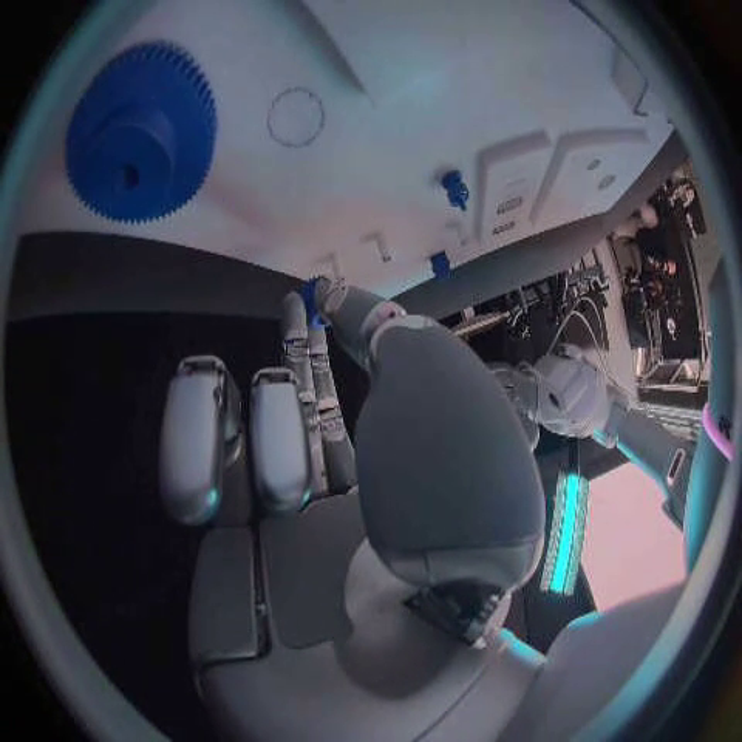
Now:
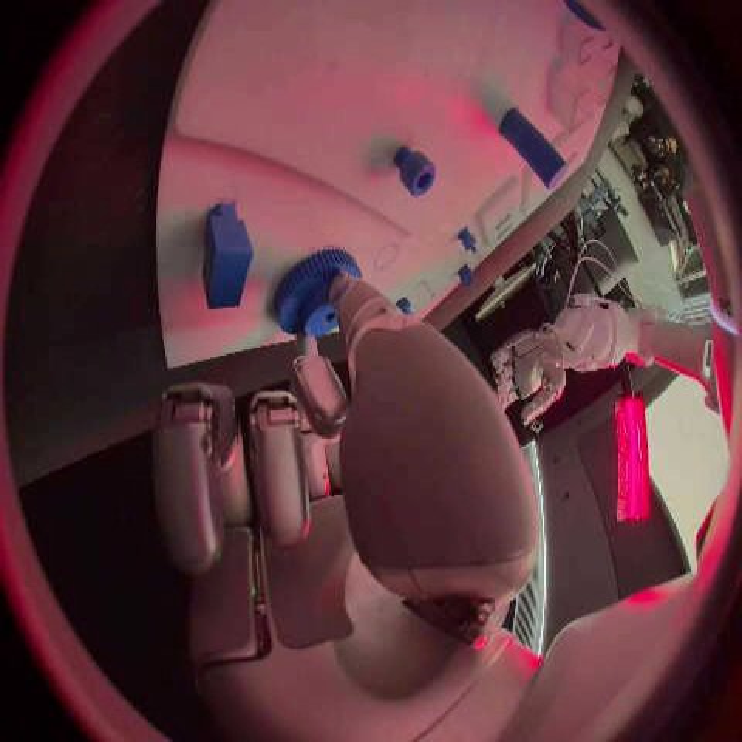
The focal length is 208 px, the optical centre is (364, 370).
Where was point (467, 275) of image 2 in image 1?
[441, 270]
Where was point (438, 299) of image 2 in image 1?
[398, 286]
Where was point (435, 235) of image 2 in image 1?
[406, 145]
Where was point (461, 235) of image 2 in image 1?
[448, 183]
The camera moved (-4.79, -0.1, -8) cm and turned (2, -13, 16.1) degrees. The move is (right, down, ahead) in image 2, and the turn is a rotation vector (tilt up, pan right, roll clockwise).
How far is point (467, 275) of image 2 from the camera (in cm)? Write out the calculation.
In image 1: (441, 270)
Lens distortion: too large to triangulate
Depth ≈ 27.1 cm
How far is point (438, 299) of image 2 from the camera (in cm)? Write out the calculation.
In image 1: (398, 286)
Lens distortion: too large to triangulate
Depth ≈ 35.0 cm
